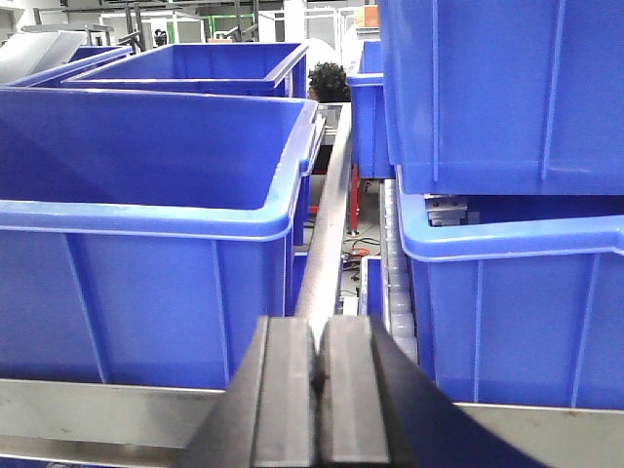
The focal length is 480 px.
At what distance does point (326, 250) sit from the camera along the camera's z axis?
1.632 feet

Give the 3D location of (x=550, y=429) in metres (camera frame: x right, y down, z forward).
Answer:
(0.178, 0.158, 0.360)

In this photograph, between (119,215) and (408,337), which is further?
(408,337)

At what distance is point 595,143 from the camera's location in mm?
332

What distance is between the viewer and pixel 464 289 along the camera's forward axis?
1.071ft

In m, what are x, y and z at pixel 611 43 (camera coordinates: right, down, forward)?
(0.183, -0.106, 0.295)

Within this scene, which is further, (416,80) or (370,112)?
(370,112)

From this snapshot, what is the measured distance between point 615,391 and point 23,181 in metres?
0.693

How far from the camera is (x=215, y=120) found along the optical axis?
582mm

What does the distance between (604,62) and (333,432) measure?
1.042 feet

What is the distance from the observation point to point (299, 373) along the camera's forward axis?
0.091 meters

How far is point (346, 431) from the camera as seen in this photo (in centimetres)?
7.7

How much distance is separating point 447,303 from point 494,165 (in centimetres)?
10.7

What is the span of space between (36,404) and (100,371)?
6.3 centimetres

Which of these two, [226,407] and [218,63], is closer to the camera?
[226,407]

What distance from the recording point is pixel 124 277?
33.9 cm

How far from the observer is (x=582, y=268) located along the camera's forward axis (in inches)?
12.05

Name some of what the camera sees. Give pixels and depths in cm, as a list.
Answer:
- blue box [146, 156]: 62.2 cm
